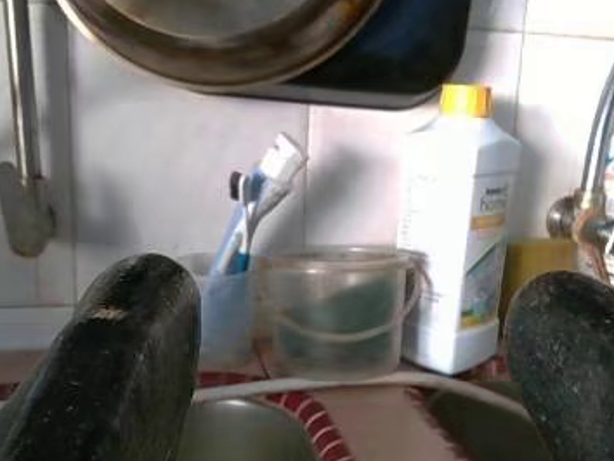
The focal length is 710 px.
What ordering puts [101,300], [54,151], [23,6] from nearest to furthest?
[101,300], [23,6], [54,151]

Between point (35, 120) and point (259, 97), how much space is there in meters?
0.174

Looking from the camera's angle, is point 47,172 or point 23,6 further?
point 47,172

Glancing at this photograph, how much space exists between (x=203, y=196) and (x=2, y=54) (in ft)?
0.606

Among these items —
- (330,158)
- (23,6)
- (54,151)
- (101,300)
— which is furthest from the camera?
(330,158)

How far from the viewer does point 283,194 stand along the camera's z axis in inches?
20.32

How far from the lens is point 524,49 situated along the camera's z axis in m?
0.624

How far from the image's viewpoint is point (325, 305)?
50.4 cm

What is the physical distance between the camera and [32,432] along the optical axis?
60 mm

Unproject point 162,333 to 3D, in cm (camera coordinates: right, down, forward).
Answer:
(-1.7, 1.2, 8.0)

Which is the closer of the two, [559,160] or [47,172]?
[47,172]

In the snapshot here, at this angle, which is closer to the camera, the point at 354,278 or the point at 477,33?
the point at 354,278

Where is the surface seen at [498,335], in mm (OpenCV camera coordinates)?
(176, 97, 642)

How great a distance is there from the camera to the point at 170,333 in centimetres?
8.5

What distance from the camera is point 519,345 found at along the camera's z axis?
103 millimetres

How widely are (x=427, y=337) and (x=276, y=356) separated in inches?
4.85

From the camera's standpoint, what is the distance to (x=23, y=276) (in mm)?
557

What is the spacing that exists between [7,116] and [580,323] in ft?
1.709

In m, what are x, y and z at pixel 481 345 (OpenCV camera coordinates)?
(0.144, 0.095, 0.575)

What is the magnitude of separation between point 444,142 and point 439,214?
2.16 inches

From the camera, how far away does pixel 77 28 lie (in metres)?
0.526

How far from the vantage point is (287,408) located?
20.02 inches

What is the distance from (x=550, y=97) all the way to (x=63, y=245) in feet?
1.465
